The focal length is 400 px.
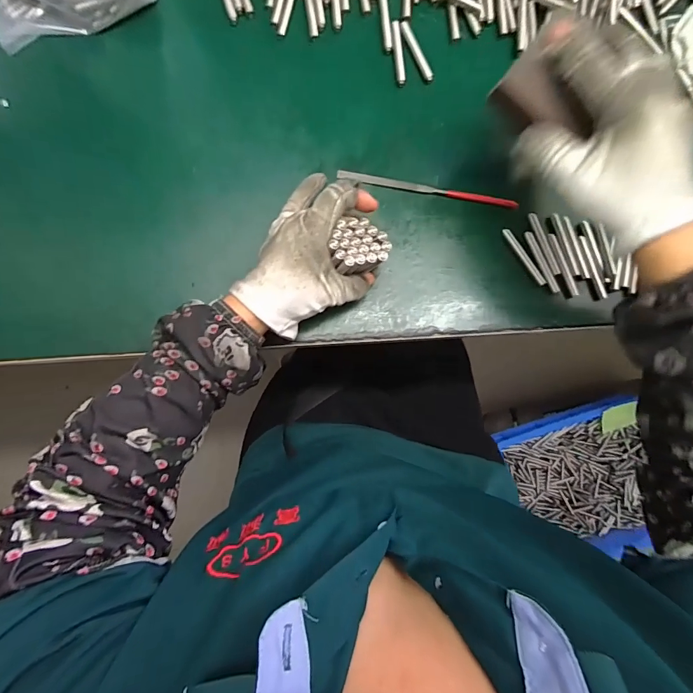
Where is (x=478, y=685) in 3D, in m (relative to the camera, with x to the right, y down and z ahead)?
(0.059, 0.152, 0.177)

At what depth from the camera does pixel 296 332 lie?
323 mm

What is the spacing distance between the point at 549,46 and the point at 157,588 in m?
0.40

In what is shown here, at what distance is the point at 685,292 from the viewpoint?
0.23m

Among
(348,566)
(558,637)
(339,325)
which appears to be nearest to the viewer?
(558,637)

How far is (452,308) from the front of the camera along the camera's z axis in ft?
1.13

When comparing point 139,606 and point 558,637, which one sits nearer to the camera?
point 558,637

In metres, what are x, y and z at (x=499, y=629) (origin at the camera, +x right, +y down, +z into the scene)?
(0.072, 0.133, 0.186)

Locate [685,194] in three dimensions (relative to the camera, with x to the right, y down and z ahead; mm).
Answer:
(195, -87, 228)

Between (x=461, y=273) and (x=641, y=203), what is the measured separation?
0.14 m

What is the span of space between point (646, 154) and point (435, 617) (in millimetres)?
281

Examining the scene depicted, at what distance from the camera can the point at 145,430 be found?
0.26m

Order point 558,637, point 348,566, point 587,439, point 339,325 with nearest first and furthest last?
point 558,637
point 348,566
point 339,325
point 587,439

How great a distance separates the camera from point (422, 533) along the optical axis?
0.25 meters

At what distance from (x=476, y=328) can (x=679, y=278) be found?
140 mm

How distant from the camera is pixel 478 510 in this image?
0.958 feet

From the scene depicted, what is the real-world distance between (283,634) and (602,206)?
0.29m

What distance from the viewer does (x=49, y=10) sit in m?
0.35

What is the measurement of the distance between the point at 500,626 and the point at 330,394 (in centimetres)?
36.2

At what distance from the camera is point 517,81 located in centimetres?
25.4

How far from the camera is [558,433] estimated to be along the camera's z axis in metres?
0.95

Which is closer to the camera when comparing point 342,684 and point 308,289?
point 342,684

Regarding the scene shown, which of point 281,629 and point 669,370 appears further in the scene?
point 669,370
